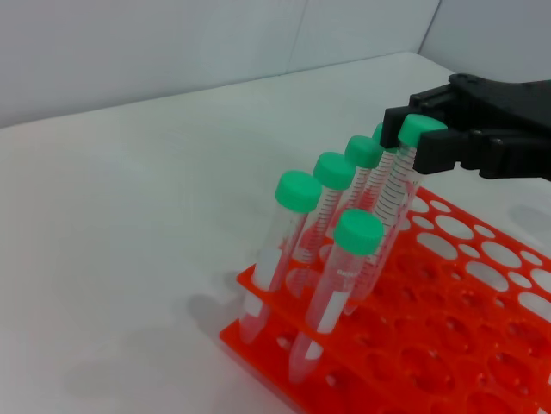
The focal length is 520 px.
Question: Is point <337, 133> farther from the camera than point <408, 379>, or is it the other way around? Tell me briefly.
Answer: point <337, 133>

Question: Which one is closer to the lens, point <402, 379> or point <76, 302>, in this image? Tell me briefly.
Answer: Point <402, 379>.

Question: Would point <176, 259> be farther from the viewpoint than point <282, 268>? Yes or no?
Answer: Yes

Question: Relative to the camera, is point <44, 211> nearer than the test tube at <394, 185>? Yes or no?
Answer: No

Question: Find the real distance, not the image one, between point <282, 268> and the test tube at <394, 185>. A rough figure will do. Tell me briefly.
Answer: Roughly 76 mm in a straight line.

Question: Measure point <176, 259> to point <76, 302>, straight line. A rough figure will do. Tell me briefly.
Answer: Roughly 70 mm in a straight line.

